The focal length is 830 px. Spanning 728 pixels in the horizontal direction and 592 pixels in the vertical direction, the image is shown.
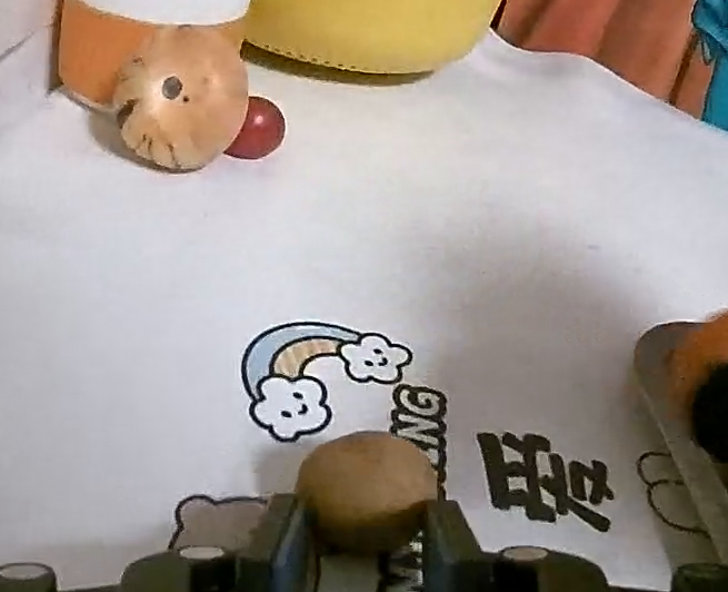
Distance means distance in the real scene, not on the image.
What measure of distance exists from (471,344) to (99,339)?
112mm

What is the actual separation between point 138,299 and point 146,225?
42 millimetres

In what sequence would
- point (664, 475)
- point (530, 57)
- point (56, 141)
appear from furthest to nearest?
point (530, 57) > point (56, 141) > point (664, 475)

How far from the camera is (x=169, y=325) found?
0.224 meters

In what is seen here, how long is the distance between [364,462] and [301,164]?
0.614 ft

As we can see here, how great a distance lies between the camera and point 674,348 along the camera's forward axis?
0.830 feet

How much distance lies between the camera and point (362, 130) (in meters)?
0.374

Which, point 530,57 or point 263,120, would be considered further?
point 530,57

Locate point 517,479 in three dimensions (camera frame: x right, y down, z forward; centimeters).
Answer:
(4.0, 4.7, 20.8)

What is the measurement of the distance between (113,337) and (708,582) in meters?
0.166

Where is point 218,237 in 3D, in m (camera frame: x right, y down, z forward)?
(-0.048, -0.019, 0.268)

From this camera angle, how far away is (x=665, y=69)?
0.805m

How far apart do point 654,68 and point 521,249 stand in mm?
591

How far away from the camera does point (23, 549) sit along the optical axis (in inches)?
5.96

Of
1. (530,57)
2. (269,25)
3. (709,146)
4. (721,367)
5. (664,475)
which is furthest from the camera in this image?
(530,57)

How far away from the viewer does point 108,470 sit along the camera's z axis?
0.175m

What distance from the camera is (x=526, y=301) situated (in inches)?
11.15

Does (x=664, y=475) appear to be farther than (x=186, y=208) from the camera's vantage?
No

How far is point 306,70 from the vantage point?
42.0cm

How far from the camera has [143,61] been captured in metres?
0.276

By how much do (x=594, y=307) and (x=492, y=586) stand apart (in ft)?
0.652

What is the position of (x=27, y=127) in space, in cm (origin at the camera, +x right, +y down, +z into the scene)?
(-12.9, -6.5, 29.5)
